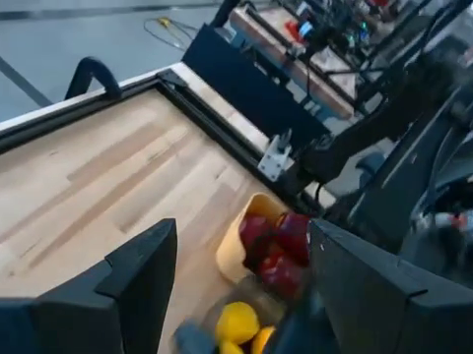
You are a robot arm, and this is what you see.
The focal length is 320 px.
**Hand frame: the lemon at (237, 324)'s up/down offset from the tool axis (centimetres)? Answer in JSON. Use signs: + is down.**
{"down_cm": 24.1}

